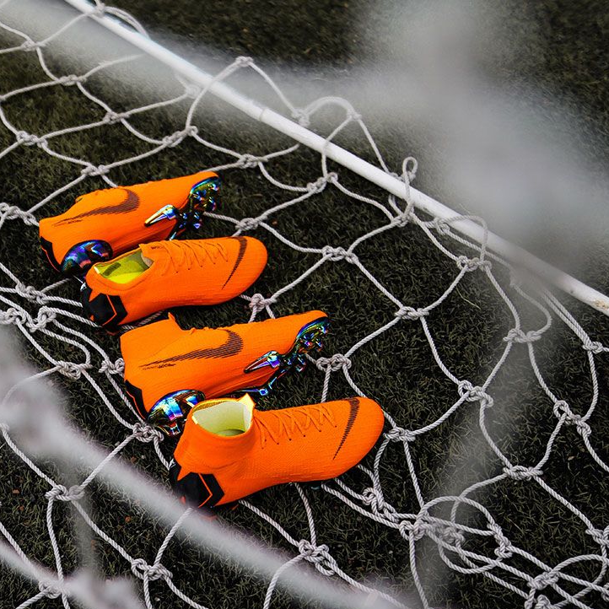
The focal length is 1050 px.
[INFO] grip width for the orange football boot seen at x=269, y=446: 0.11m.
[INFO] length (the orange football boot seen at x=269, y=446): 0.26m.
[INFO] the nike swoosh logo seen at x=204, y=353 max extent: 0.13m.
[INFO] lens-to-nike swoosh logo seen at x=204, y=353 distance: 1.30m.
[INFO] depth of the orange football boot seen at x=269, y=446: 1.25m.
